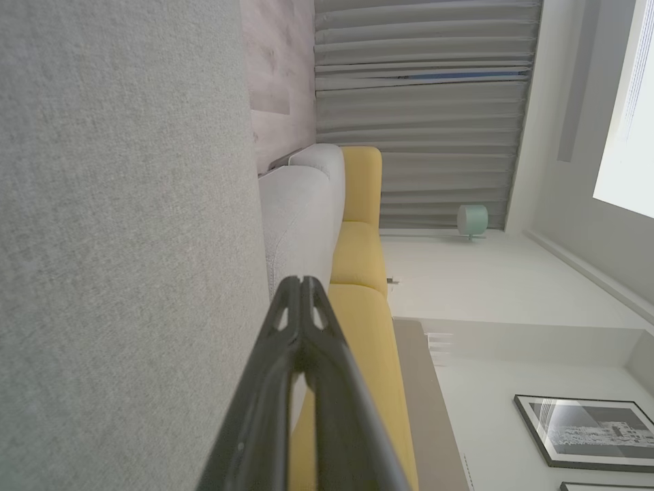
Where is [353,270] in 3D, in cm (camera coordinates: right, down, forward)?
(14.8, 14.1, 189.8)

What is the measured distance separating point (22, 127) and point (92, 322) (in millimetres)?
76

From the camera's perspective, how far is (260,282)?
1.186 ft

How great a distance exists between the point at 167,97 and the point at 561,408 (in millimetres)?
2081

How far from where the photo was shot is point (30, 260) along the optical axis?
0.102 metres

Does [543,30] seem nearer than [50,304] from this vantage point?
No

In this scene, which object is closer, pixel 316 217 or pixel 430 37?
pixel 316 217

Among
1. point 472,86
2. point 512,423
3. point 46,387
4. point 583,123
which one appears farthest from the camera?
point 472,86

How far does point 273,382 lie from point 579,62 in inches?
155.95

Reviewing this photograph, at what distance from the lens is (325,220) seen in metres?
1.193

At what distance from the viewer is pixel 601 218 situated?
2664 millimetres

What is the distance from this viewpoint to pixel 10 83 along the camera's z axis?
9.5cm

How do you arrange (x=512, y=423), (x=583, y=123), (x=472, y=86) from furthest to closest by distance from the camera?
(x=472, y=86) → (x=583, y=123) → (x=512, y=423)

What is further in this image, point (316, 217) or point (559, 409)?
point (559, 409)

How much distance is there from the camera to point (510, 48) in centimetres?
319.7

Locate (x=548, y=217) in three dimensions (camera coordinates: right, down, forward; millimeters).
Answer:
(2135, -264, 3376)

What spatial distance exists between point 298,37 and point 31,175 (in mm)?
2766

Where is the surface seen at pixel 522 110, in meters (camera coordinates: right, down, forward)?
(1.871, -1.297, 3.363)

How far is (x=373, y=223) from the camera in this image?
9.384 feet

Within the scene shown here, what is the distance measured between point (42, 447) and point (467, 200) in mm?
3960

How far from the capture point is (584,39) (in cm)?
292.1

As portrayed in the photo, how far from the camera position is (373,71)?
3.335m

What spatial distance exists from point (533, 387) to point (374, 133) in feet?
8.652
